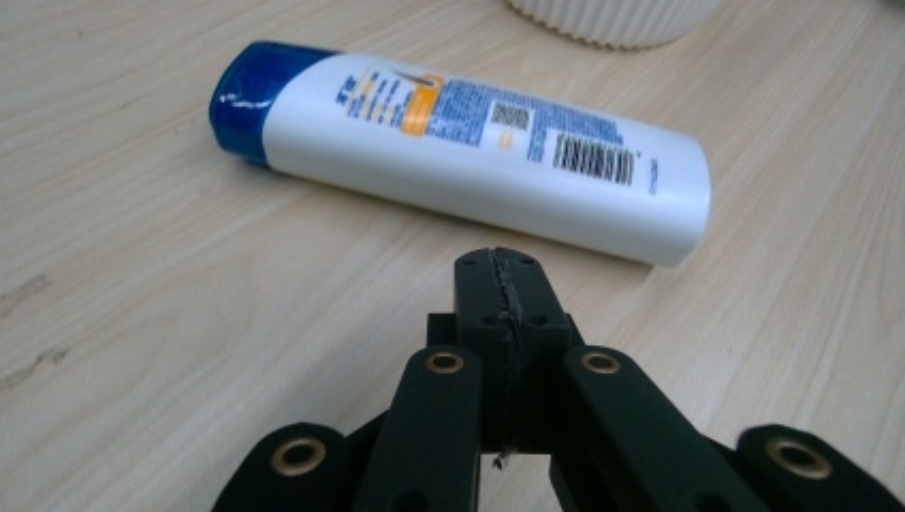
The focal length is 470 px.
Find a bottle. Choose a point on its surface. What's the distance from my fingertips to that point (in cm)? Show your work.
Where the fingertips would meet: at (492, 287), depth ≈ 11.4 cm
Bottle: at (393, 131), depth ≈ 15.0 cm
Forward = object depth − fingertip depth = 15.0 − 11.4 = 3.6 cm
Right of the fingertips ≈ -2.9 cm
Down from the fingertips ≈ -4.8 cm
Total distance = √(forward² + right² + down²) = √(3.6² + (-2.9)² + (-4.8)²) = 6.7 cm
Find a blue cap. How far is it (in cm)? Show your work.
Location: (267, 62)
Edge pixels: (226, 148), (289, 46)
Apparent size = √((289 − 226)² + (148 − 46)²) = 120 px
True size ≈ 4.3 cm
Distance from the camera = focal length × true size ÷ apparent size = 470 × 4.3 ÷ 120 = 16.8 cm
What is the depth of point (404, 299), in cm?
15.7
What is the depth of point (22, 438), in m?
0.124
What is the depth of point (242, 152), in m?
0.162
